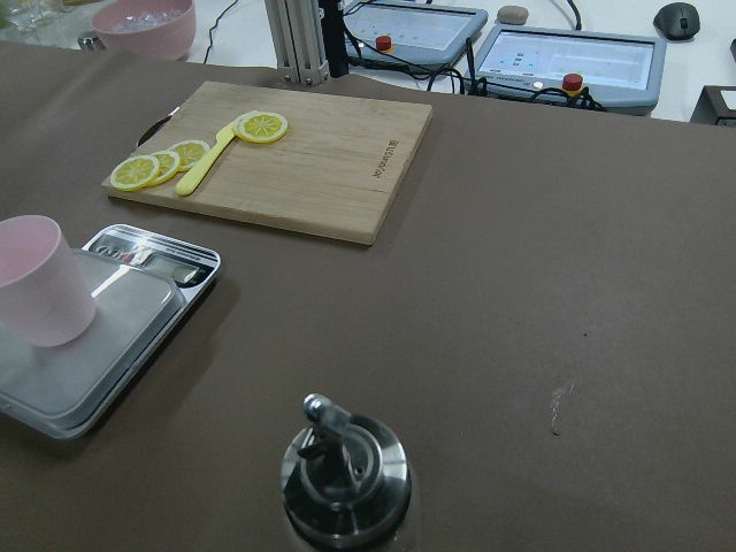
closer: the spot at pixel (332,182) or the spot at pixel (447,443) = the spot at pixel (447,443)
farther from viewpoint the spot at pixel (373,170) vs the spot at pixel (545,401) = the spot at pixel (373,170)
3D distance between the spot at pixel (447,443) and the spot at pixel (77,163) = 56.7 centimeters
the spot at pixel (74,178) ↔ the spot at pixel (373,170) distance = 36.6 centimeters
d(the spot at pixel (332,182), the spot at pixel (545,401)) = 31.1 centimeters
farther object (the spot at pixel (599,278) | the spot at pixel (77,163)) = the spot at pixel (77,163)
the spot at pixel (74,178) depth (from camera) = 64.2 centimeters
